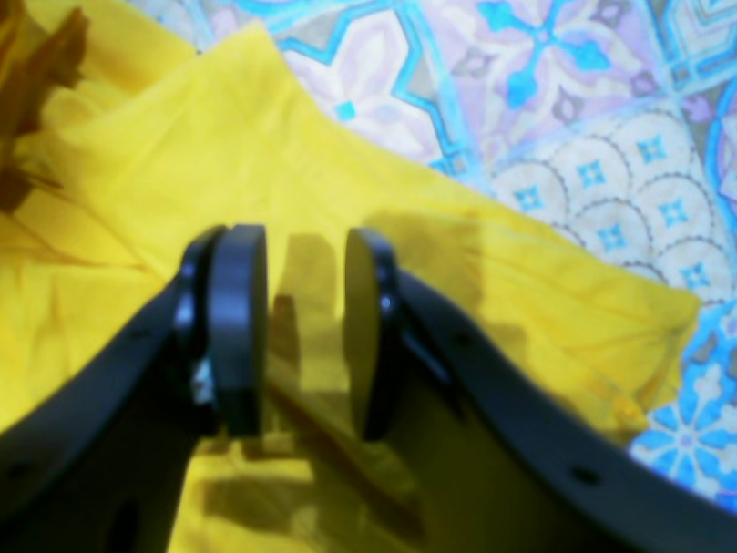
### Depth ordering question: pixel x=60, y=344 in front of pixel x=669, y=412 relative to the camera?
Yep.

### Depth of pixel x=529, y=152 from the viewer? Measure in centimetres.
I'd say 21.9 centimetres.

### For this image, determine the depth of pixel x=703, y=389. Measure in centimetres.
About 23.1 centimetres from the camera.

### Which is the closer of the two, pixel x=588, y=160 or pixel x=74, y=9?
Pixel x=74, y=9 sits closer.

### Can you measure pixel x=74, y=9 to pixel x=588, y=160? Measure in centimetres.
Just about 21.1 centimetres.

### How far back from the lens is pixel x=524, y=547? Measure in centimetres.
Around 6.1 centimetres.

